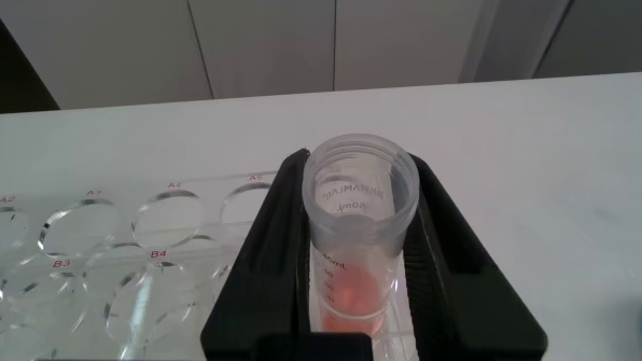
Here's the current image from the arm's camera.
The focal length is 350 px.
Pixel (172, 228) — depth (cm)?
14.3 cm
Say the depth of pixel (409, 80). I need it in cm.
94.7 cm
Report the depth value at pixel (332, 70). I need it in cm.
110.7 cm
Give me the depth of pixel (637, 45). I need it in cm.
128.1 cm
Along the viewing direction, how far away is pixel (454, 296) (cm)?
7.3 cm
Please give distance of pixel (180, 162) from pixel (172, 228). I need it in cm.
13.3 cm
